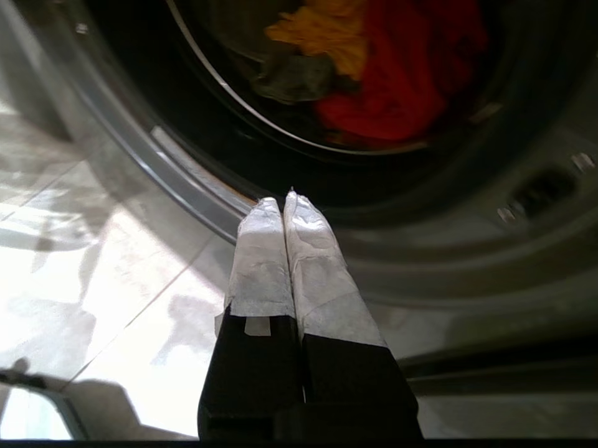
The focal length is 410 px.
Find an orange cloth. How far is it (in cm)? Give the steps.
Position in the image: (323, 27)
Edges: (273, 40), (366, 40)
Apparent size = 366 - 273 = 93 px
Actual size ≈ 13.7 cm
Distance from the camera = focal length * actual size / apparent size = 410 * 13.7 / 93 = 60.4 cm
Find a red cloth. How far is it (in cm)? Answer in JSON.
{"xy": [425, 33], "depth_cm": 54.8}
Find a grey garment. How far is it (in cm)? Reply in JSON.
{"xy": [289, 76], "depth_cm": 58.2}
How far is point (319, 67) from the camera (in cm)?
57.9
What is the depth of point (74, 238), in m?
0.779
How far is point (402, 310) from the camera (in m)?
0.359
